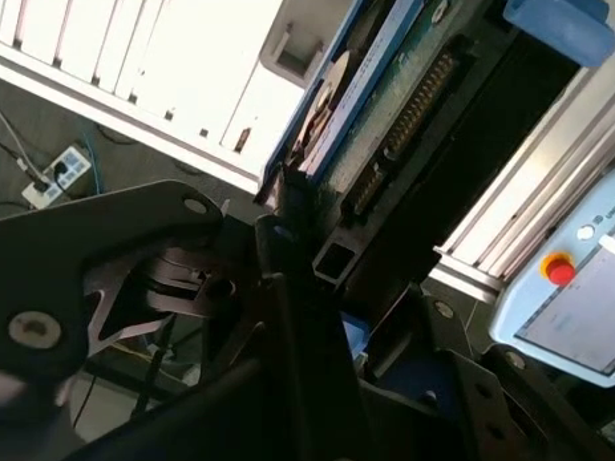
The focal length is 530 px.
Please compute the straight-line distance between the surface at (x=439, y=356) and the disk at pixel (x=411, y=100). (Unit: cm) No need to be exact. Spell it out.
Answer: Five centimetres.
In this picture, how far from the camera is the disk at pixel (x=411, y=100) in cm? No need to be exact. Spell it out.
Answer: Eleven centimetres.
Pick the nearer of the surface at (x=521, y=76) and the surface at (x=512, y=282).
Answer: The surface at (x=521, y=76).
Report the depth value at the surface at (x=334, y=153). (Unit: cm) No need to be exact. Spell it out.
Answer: Sixteen centimetres.
